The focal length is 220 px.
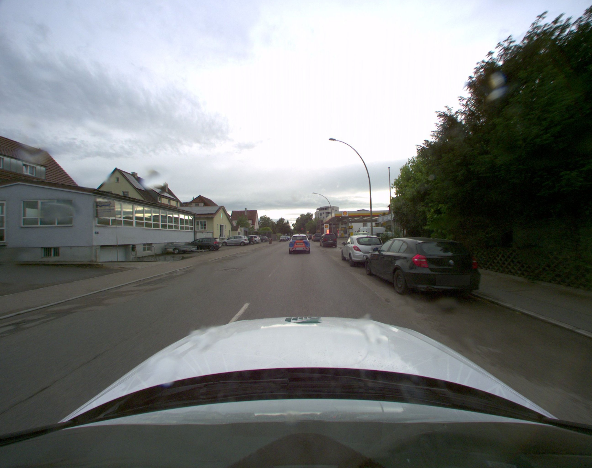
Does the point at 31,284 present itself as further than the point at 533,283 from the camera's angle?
Yes

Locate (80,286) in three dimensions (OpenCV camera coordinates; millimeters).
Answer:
(-7487, 1801, 7546)

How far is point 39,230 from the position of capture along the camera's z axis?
47.2 feet

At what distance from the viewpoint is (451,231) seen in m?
9.02

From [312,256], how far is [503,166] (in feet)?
35.4

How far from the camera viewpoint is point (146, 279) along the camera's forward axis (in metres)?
9.00

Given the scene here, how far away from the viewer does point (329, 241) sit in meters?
26.1

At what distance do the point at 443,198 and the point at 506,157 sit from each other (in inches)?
170

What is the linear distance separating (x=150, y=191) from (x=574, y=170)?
45.7 meters

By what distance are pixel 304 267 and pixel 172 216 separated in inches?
770

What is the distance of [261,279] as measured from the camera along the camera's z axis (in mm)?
7522

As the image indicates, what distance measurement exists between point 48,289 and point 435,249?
37.6 feet

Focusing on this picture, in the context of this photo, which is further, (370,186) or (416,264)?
(370,186)

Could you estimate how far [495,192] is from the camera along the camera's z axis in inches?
288

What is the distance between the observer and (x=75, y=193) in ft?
47.4

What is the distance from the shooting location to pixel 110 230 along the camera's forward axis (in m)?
15.7

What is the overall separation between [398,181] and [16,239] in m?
25.2

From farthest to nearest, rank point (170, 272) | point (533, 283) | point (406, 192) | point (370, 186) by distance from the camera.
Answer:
point (370, 186) → point (406, 192) → point (170, 272) → point (533, 283)

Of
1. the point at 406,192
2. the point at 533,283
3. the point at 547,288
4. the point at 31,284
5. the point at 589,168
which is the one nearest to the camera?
the point at 589,168

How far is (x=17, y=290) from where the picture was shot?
6.69m

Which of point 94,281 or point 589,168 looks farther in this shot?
point 94,281

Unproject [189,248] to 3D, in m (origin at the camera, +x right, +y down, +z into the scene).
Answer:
(-10.77, 1.50, 21.54)

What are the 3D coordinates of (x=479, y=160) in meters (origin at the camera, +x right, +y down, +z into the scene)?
(4.66, -1.86, 5.76)
